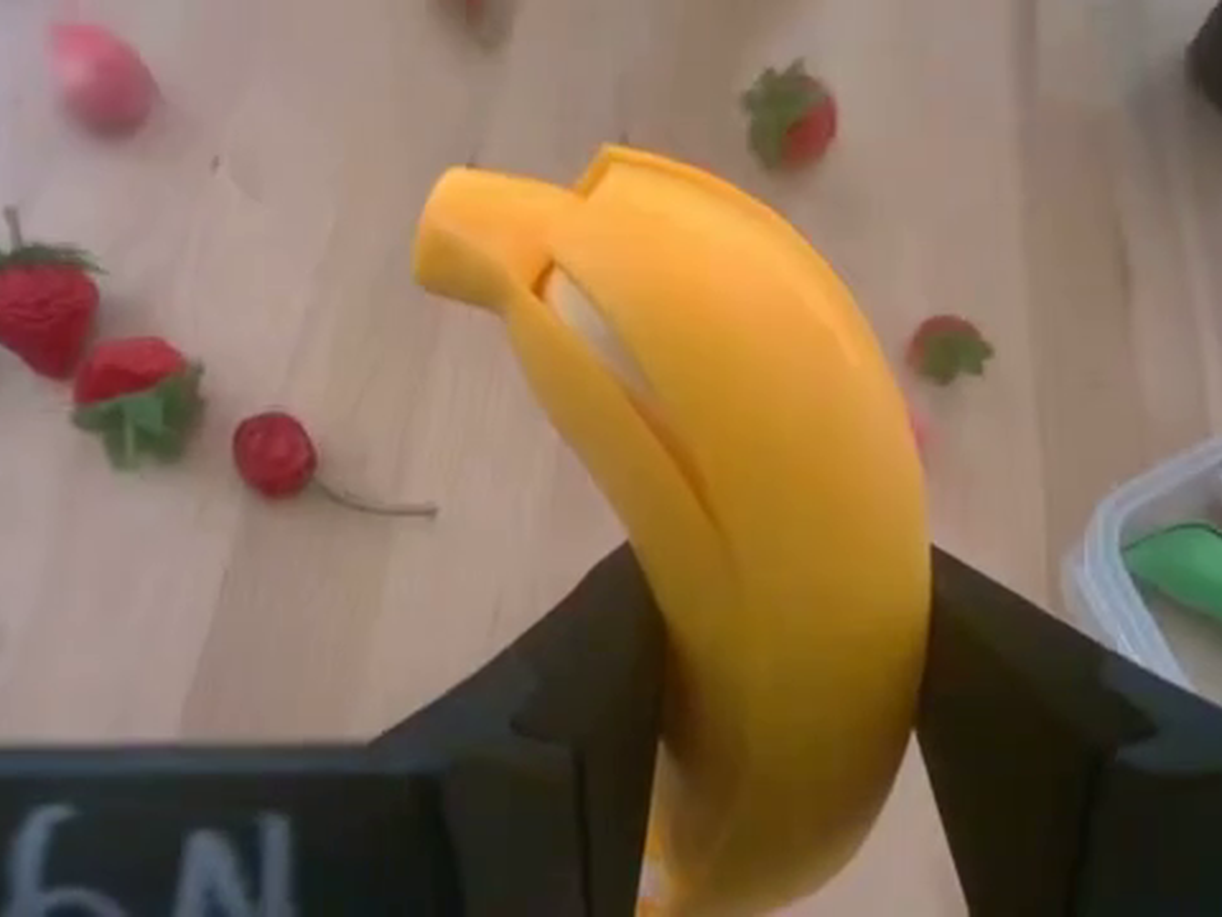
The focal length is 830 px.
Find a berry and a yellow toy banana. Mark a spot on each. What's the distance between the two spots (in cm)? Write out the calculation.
Berry: at (34, 294), depth ≈ 24.5 cm
Yellow toy banana: at (701, 360), depth ≈ 7.2 cm
Difference across the image ≈ 20.6 cm
Depth difference = 24.5 - 7.2 = 17.3 cm
Total distance = √(difference across the image² + depth difference²) = √(20.6² + 17.3²) = 26.9 cm
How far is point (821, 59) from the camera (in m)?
0.39
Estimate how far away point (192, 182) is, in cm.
30.0
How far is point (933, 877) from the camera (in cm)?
26.2
